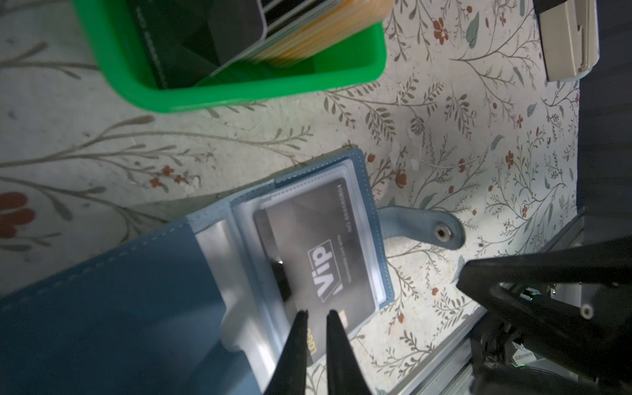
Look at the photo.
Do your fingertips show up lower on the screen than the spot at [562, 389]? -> No.
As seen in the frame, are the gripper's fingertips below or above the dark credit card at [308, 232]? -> Below.
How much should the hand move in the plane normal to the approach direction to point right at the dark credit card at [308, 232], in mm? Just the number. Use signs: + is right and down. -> (-3, -21)
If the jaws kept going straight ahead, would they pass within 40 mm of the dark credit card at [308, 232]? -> Yes.
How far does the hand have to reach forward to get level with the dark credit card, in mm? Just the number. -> 34
